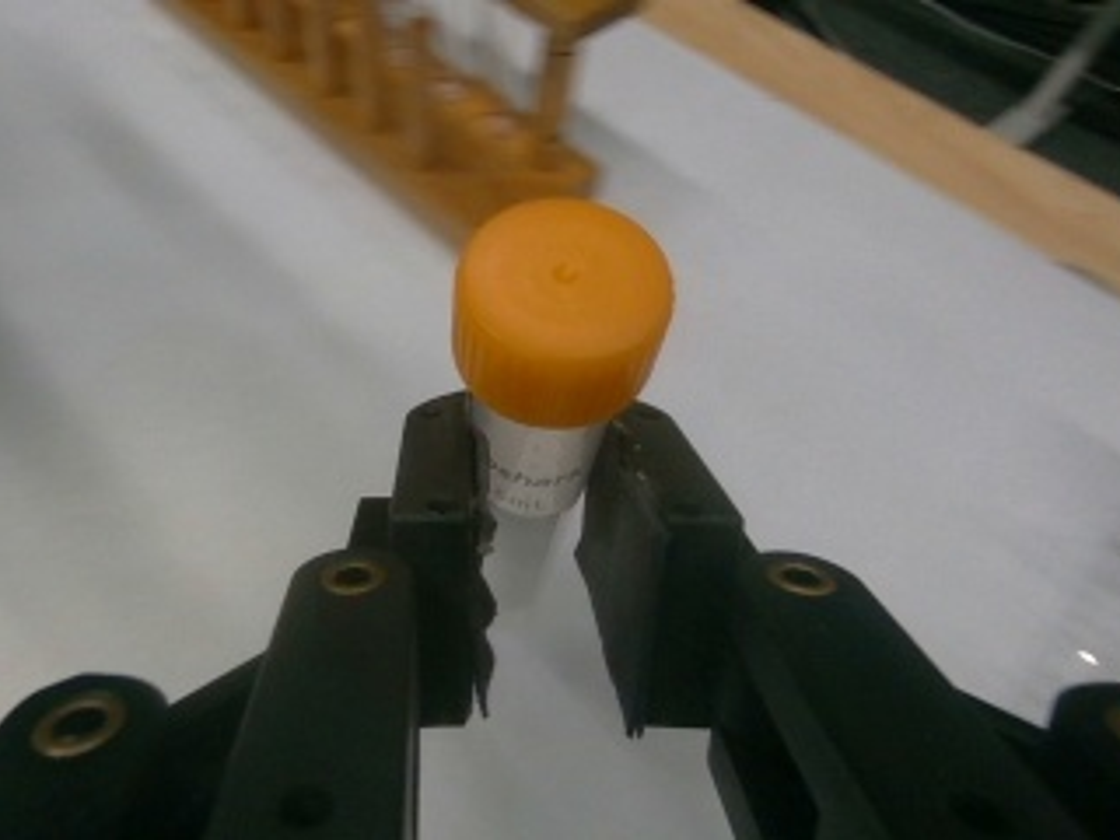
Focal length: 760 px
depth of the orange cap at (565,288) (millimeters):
59
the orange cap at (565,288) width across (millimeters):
17
